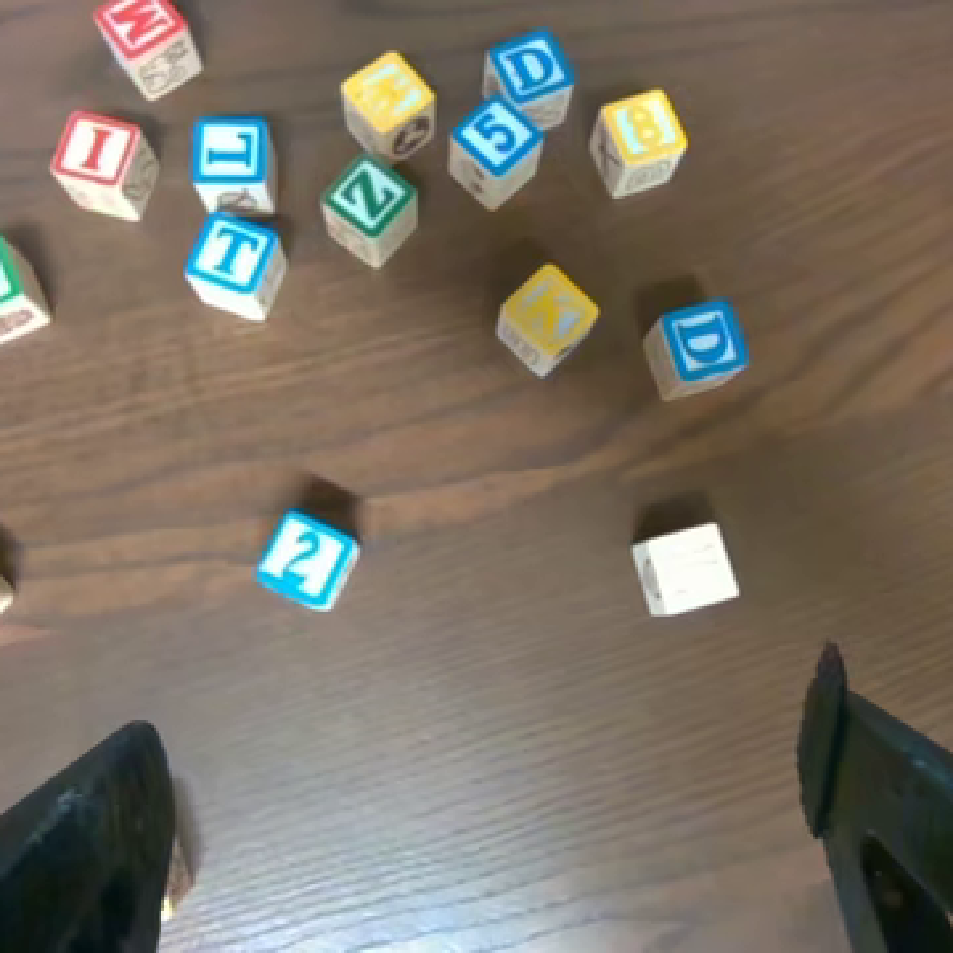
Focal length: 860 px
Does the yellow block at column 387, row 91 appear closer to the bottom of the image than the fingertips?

No.

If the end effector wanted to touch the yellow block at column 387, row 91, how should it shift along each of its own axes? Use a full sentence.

Reaching the yellow block at column 387, row 91 means the fingers travel 3.8 centimeters left, 6.7 centimeters up and 32.9 centimeters forward.

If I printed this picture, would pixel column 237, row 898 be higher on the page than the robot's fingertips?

No.

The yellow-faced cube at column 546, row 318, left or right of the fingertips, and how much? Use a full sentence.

Laterally, the yellow-faced cube at column 546, row 318 lies away from the gripper tips by 2.9 centimeters right.

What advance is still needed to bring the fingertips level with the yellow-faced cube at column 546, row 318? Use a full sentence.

In the gripper's forward direction, the gap from the tips to the yellow-faced cube at column 546, row 318 measures 27.4 centimeters.

